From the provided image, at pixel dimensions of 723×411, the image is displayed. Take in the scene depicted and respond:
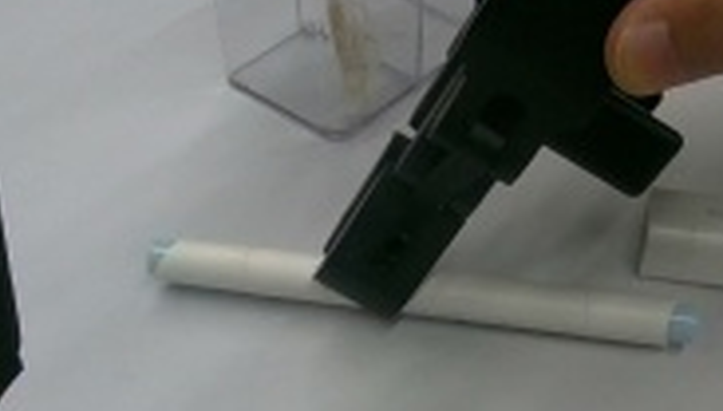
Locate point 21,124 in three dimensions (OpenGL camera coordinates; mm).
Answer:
(-121, 29, -304)

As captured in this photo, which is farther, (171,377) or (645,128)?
(171,377)

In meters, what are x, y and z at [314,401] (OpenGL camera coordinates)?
(-0.012, -0.050, -0.217)

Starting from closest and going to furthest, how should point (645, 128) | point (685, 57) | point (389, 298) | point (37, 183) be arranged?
point (685, 57), point (645, 128), point (389, 298), point (37, 183)

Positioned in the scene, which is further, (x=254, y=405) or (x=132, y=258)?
(x=132, y=258)

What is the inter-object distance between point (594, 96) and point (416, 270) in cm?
6.8

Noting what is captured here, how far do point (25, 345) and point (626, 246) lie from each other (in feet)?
0.566

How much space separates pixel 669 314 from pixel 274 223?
11.7cm

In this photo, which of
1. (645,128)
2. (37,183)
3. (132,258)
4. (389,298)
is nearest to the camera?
(645,128)

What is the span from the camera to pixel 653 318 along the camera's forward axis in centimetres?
22.1

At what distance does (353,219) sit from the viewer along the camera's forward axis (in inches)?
8.18

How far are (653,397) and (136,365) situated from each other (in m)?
0.134

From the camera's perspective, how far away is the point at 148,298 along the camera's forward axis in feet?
0.801

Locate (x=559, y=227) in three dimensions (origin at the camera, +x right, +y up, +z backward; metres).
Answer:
(0.059, -0.007, -0.259)

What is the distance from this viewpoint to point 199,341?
0.232m

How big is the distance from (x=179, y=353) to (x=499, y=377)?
85mm

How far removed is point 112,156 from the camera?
0.290 m

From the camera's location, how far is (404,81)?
0.986 feet

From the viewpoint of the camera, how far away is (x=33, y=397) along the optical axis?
22.1 cm

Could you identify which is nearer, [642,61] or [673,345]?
[642,61]

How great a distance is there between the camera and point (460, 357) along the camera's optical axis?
0.226 meters

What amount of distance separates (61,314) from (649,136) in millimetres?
163

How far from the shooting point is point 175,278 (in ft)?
0.801
